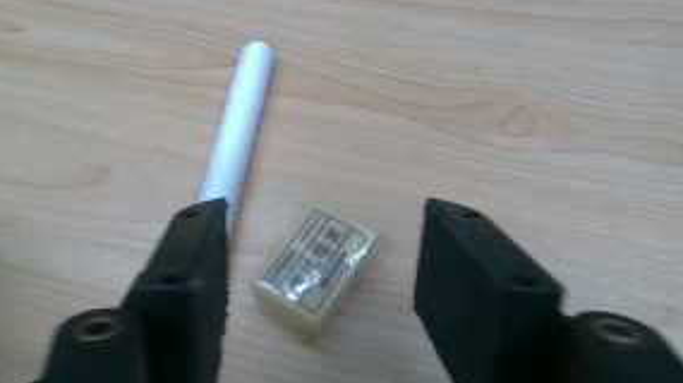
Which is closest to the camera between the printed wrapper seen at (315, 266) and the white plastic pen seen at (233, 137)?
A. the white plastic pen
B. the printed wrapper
B

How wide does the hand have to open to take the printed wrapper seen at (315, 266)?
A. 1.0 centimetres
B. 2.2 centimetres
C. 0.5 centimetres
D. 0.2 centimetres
B

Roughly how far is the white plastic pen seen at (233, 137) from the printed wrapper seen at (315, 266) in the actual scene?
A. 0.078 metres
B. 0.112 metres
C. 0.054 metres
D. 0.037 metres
C

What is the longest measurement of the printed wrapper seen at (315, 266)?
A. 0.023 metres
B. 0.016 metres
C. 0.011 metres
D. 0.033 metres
D

